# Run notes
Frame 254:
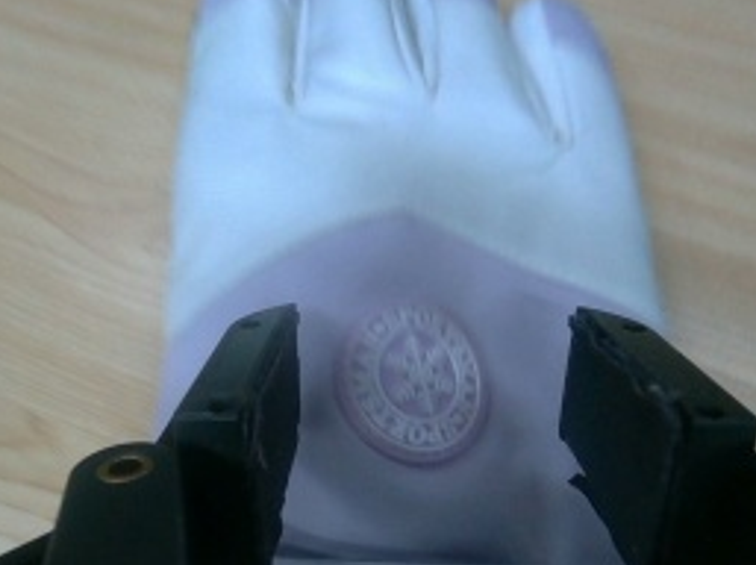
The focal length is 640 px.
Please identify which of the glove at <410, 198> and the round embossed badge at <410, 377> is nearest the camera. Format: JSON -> {"value": "round embossed badge"}
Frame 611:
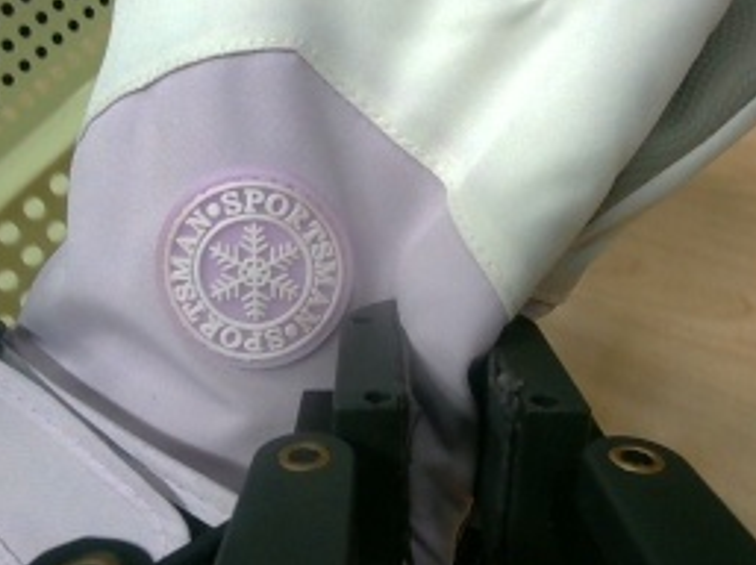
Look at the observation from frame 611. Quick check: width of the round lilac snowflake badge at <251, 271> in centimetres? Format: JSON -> {"value_cm": 2.7}
